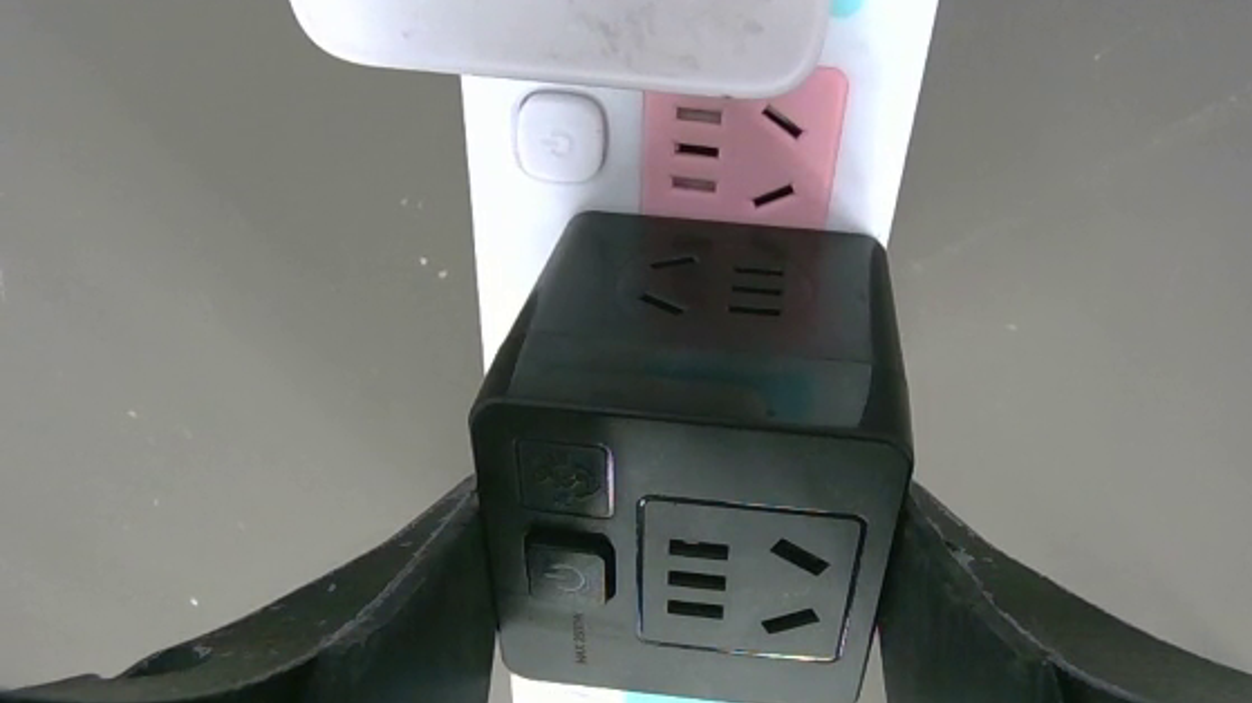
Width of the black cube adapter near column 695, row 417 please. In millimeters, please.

Approx. 56 millimeters

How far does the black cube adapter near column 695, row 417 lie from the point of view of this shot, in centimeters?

Approx. 10.9 centimeters

